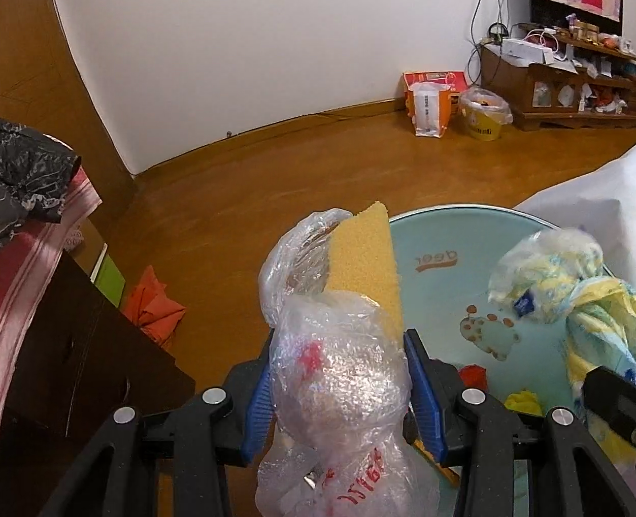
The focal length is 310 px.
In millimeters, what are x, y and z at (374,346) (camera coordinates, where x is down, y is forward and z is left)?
(28, 96, -18)

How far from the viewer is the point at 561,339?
0.193m

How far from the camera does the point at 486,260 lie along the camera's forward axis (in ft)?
0.762

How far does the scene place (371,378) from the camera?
0.088m

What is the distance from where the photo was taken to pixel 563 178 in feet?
3.451

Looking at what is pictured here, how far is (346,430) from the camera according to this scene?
0.079 metres

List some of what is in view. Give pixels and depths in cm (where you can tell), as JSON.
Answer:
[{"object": "yellow sponge", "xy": [368, 266], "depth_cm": 12.9}, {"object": "clear plastic bag", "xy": [342, 434]}, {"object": "pale green basin", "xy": [449, 292], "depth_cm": 26.3}]

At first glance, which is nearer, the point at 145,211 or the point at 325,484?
the point at 325,484

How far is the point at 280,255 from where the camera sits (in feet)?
0.454

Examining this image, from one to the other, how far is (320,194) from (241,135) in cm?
85.6

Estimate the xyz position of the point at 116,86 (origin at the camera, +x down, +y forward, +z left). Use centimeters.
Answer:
(-105.3, 142.7, 127.6)

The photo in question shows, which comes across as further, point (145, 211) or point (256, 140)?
point (256, 140)

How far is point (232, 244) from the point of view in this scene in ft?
4.009

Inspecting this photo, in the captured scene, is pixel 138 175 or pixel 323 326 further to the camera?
pixel 138 175

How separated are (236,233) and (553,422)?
127.5cm

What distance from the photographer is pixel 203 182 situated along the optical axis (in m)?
1.637

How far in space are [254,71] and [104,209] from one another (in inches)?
46.01

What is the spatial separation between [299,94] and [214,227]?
0.946m
